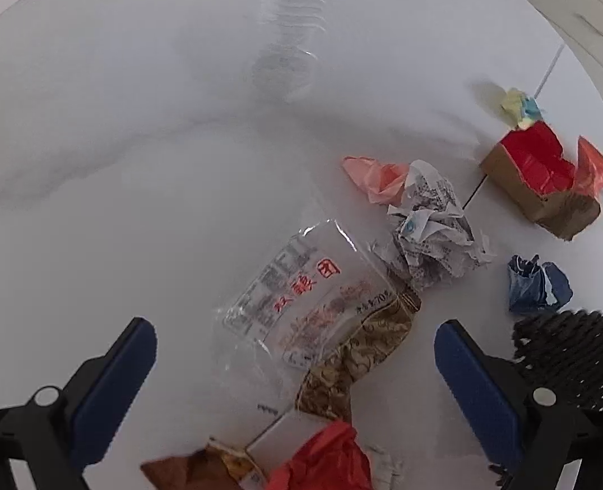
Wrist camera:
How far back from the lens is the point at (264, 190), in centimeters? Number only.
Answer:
19.7
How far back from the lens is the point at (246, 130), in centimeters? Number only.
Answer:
21.0
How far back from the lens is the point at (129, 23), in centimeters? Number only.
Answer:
24.9
